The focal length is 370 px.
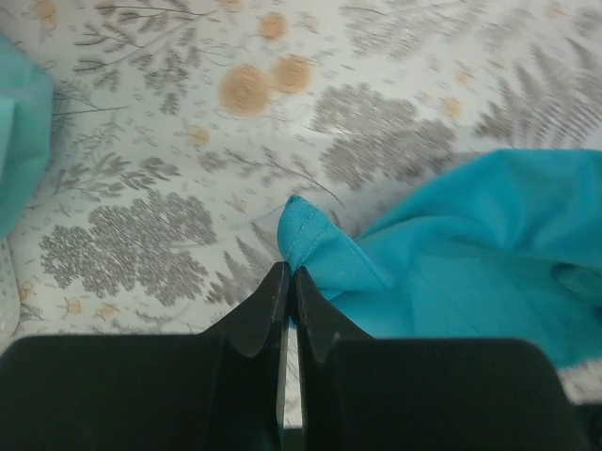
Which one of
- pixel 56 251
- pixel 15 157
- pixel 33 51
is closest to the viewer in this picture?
pixel 15 157

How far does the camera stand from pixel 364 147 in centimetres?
32.1

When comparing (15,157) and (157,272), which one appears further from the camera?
(157,272)

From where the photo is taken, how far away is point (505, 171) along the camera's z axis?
11.25 inches

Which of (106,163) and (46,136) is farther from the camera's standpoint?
(106,163)

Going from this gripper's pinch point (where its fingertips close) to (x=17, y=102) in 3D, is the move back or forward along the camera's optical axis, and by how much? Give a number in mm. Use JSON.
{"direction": "forward", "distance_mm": 48}

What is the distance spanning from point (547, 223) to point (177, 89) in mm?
317

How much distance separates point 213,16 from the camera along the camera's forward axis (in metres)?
0.285

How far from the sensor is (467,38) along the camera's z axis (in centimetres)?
30.6

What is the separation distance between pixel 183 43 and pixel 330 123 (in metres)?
0.133

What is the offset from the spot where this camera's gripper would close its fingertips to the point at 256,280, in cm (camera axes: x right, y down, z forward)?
(-3.3, 3.0, 19.3)

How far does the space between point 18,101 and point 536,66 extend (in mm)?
386

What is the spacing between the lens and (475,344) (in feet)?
0.110

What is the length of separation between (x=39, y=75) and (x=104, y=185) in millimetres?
92

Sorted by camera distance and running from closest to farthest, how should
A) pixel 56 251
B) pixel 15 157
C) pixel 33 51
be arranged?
pixel 15 157 → pixel 33 51 → pixel 56 251

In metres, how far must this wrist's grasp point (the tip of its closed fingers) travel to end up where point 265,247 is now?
0.188

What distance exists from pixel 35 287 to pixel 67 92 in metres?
0.173

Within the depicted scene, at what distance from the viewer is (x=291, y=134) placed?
313 millimetres

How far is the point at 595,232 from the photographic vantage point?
280 mm

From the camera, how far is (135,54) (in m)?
0.287

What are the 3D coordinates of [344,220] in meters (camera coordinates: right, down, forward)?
(0.046, -0.008, 0.336)

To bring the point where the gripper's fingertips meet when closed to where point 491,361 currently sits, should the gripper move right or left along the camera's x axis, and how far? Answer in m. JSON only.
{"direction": "right", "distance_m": 0.019}

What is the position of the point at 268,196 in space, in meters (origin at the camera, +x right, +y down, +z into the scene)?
(-0.022, -0.028, 0.324)

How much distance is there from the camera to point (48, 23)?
0.277m

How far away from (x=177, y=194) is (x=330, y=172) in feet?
0.440

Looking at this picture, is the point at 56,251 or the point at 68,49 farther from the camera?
the point at 56,251

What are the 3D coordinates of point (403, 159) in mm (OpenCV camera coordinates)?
(98, -62, 327)
